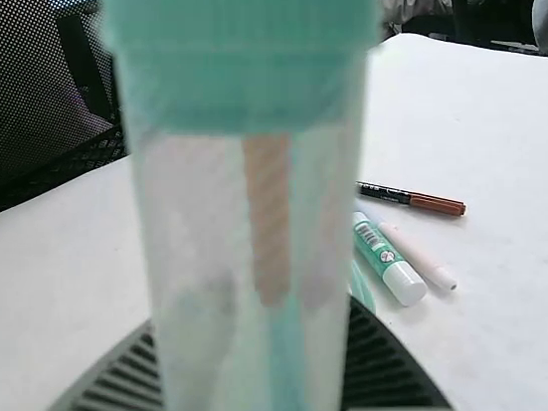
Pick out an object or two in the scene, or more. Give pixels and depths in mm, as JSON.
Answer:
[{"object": "green-and-white glue stick", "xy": [389, 259], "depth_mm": 289}, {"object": "pale pen", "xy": [416, 261], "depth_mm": 307}]

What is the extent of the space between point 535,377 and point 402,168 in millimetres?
217

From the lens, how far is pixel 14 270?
333mm

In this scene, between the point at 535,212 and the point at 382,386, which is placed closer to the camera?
the point at 382,386

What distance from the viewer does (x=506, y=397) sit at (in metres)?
0.236

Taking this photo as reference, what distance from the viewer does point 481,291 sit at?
296mm

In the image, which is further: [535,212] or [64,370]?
[535,212]

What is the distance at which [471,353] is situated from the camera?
25.9 centimetres

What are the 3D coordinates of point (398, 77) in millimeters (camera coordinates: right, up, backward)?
(160, 165, -585)

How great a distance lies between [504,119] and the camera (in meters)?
0.470

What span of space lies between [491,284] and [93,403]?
0.267 metres

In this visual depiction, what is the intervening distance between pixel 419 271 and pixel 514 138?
0.214 m

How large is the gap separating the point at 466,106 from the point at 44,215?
1.449 feet

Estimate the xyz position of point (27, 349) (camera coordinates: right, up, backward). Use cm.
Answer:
(-15.1, -8.8, -27.0)

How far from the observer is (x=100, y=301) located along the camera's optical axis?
0.950 feet

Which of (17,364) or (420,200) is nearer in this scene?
(17,364)

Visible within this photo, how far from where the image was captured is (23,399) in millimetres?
243

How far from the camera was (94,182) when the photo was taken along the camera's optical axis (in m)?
0.408
